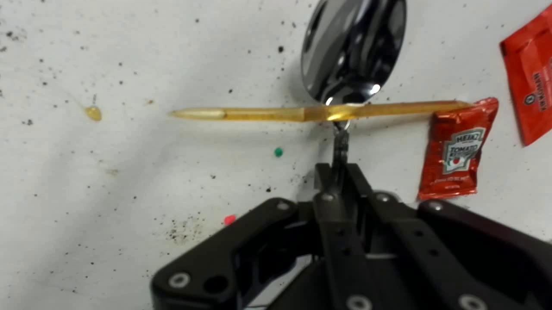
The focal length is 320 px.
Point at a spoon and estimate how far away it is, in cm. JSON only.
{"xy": [353, 47], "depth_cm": 12.7}
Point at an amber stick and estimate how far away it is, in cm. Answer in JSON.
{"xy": [263, 114], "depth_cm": 15.0}
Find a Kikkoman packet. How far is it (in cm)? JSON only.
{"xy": [530, 82], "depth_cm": 19.0}
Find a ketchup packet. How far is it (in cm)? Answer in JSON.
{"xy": [452, 172], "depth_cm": 20.2}
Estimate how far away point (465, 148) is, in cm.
19.2
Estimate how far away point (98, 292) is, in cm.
18.1
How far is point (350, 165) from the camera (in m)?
0.162
